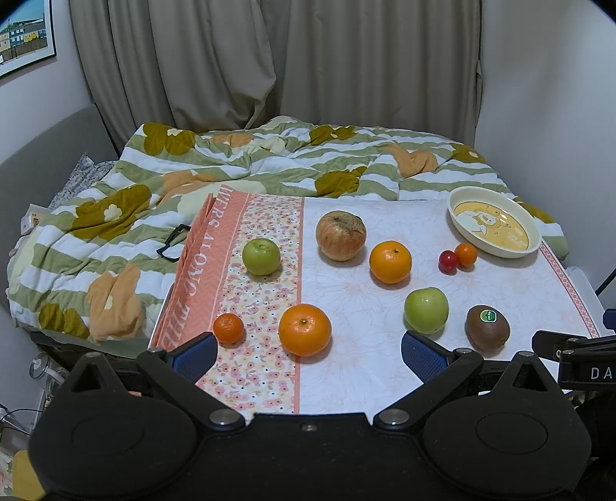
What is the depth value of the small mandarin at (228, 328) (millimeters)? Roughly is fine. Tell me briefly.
About 313 mm.
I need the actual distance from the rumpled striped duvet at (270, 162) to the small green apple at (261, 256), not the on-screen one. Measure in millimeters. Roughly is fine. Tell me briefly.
Roughly 733 mm.
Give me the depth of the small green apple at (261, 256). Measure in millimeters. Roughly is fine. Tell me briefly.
Its depth is about 376 mm.
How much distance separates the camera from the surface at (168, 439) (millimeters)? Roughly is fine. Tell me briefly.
Roughly 49 mm.
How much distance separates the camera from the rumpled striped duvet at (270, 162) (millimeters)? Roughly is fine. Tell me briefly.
Around 1002 mm.
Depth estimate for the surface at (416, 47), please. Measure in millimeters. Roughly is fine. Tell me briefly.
It's 1074 mm away.
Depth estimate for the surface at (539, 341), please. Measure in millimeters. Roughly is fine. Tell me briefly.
147 mm or so.
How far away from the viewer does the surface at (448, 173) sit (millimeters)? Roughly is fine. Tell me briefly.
The camera is 970 mm from the surface at (448, 173).
